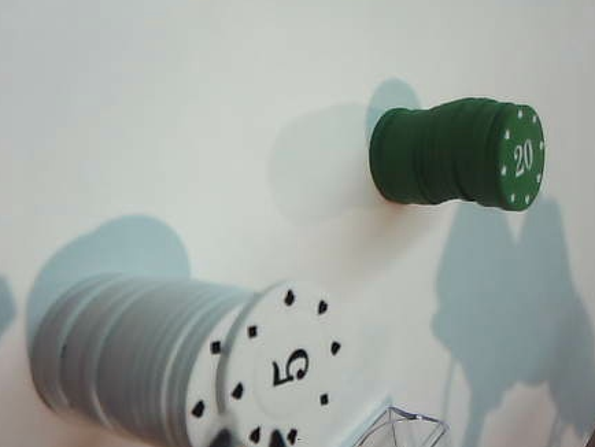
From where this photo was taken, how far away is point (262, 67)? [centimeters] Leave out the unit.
19.8
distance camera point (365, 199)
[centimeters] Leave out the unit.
24.6
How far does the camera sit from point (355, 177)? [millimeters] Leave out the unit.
240
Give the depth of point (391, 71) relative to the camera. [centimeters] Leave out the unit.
25.1
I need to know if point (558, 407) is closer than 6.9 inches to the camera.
nope
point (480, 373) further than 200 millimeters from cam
yep
